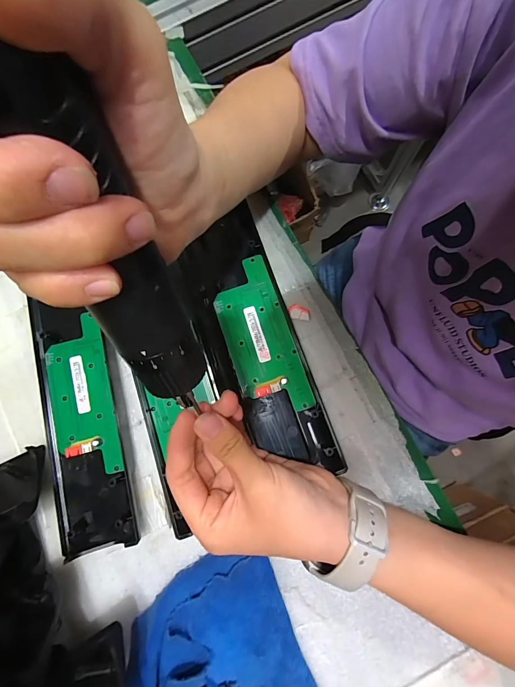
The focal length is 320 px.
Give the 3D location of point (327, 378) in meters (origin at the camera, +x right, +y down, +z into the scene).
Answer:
(0.061, 0.030, 0.280)

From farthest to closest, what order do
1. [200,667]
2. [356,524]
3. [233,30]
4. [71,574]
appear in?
1. [233,30]
2. [71,574]
3. [200,667]
4. [356,524]

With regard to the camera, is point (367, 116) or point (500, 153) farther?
point (367, 116)

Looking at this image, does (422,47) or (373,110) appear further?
(373,110)

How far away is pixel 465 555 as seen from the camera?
209mm

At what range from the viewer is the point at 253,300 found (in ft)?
0.918

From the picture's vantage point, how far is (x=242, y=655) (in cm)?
24.4

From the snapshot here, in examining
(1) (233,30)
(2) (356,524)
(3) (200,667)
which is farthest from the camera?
(1) (233,30)

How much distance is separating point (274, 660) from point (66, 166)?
0.333 metres

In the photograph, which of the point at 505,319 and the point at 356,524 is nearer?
the point at 356,524

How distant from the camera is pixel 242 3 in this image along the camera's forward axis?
357 mm

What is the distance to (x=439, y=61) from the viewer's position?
194mm

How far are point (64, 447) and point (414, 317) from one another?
33.3cm

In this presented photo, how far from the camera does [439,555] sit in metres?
0.198

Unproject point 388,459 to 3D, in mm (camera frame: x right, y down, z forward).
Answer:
(110, 97, 270)

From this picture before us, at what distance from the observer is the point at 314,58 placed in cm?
24.1

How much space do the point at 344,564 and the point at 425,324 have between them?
0.694 ft

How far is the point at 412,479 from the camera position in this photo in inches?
10.42

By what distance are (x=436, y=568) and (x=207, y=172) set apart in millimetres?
253

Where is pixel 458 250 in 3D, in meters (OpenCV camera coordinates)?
(0.144, -0.067, 0.230)

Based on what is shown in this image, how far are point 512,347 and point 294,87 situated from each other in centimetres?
25.7

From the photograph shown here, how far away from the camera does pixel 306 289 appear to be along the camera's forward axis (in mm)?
297

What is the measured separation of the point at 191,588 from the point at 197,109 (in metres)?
0.434
